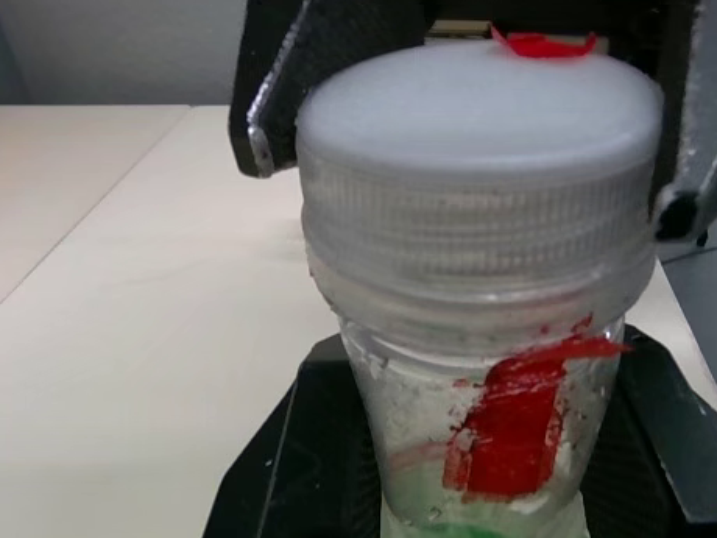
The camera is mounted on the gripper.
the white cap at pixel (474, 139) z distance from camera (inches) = 2.1
